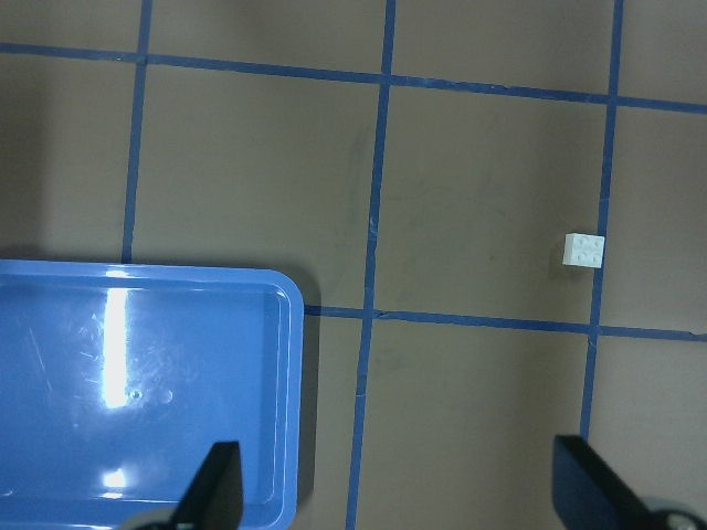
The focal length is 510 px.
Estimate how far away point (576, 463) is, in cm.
13.0
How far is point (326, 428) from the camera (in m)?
0.53
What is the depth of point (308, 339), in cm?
52.2
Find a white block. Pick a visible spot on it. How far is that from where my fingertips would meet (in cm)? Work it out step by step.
Where the fingertips would meet: pixel (393, 450), depth ≈ 16.0 cm
White block: pixel (582, 248), depth ≈ 52.3 cm
Forward = object depth - fingertip depth = 52.3 - 16.0 = 36.3 cm
Right of the fingertips ≈ 21.9 cm
Down from the fingertips ≈ -7.4 cm
Total distance = √(forward² + right² + down²) = √(36.3² + 21.9² + (-7.4)²) = 43.0 cm
